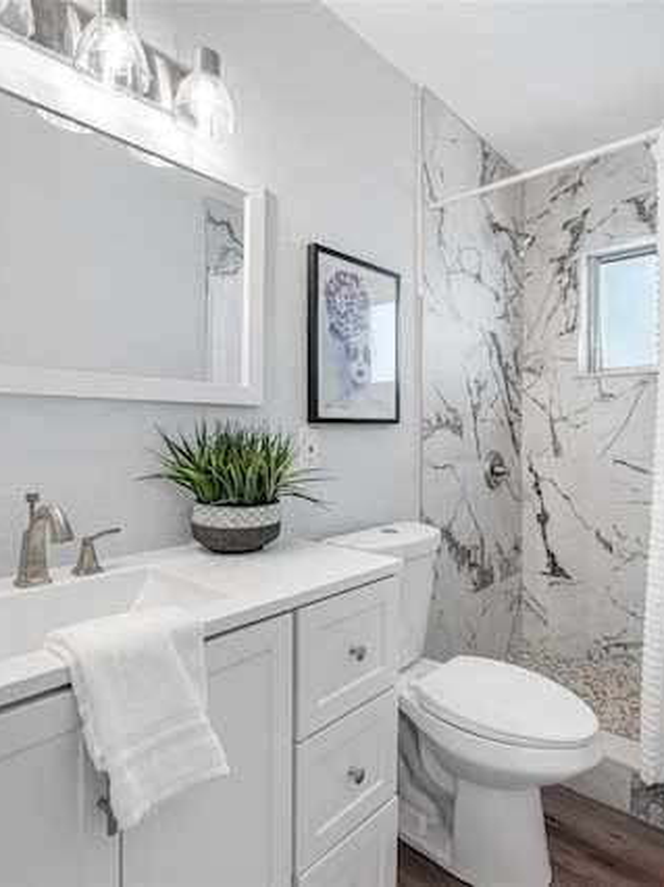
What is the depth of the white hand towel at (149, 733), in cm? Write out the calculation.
Edge pixels: (59, 627), (136, 825)
Physical size ≈ 28.3 cm
Size in pixels = √((136 - 59)² + (825 - 627)²) = 212 px
Focal length ≈ 560 px
Depth = focal length · physical size / size in pixels = 560 · 28.3 / 212 = 74.8 cm
